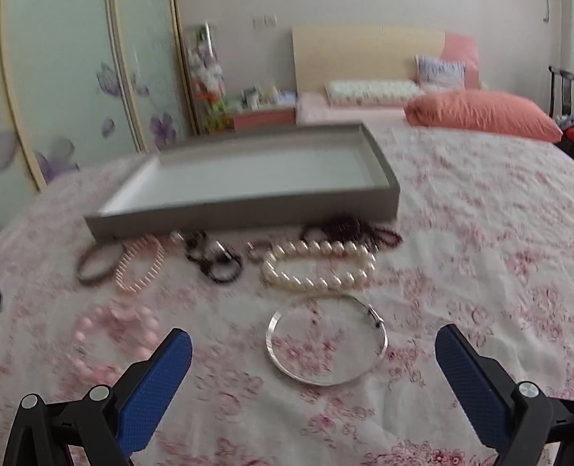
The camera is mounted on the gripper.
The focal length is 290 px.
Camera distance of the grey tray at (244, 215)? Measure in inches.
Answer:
10.0
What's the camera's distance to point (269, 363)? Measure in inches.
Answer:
6.2
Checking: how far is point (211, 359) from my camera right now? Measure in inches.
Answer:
6.4
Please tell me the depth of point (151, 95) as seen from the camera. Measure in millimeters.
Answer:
1602
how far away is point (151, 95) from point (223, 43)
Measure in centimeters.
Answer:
75.4
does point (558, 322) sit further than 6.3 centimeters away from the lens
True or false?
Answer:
true
